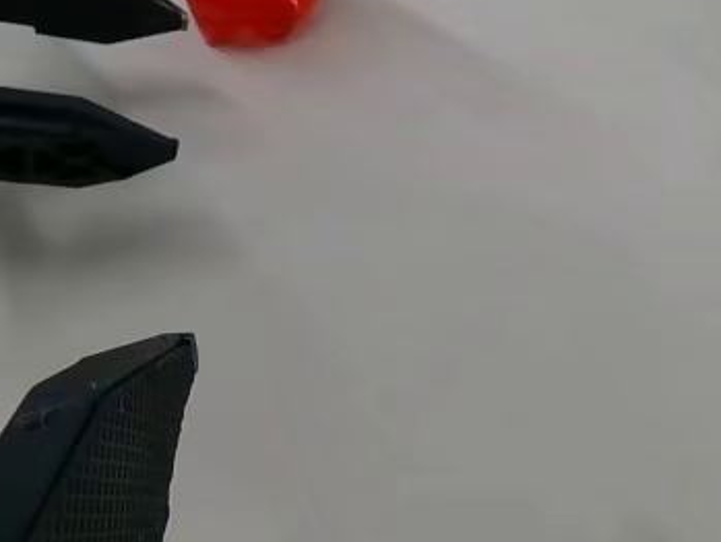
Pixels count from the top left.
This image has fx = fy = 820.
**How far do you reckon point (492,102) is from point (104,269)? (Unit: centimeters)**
Around 15.7 cm, point to point.

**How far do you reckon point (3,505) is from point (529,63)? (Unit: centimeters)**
Around 30.1 cm, point to point.

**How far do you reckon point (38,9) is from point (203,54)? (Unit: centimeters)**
Around 7.6 cm, point to point.

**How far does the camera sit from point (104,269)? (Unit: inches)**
The depth is 10.4 in.

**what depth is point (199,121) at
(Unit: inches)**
Its depth is about 12.5 in.

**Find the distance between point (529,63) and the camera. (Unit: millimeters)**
It's roughly 330 mm from the lens.

